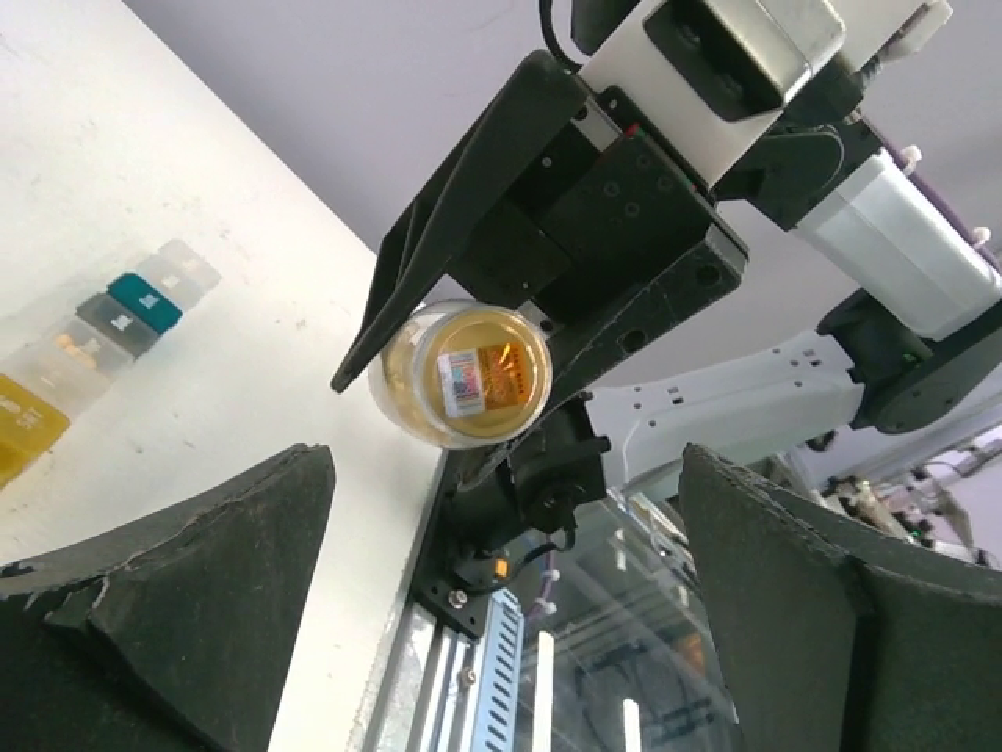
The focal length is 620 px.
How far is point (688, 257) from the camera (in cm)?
20.1
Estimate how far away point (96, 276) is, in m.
0.378
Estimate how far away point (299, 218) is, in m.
0.606
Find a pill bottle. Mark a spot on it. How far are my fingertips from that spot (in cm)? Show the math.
Where the fingertips would meet: at (502, 456), depth ≈ 14.9 cm
Pill bottle: at (464, 375), depth ≈ 17.5 cm
Forward = object depth - fingertip depth = 17.5 - 14.9 = 2.6 cm
Right of the fingertips ≈ -1.1 cm
Down from the fingertips ≈ -2.0 cm
Total distance = √(forward² + right² + down²) = √(2.6² + (-1.1)² + (-2.0)²) = 3.5 cm
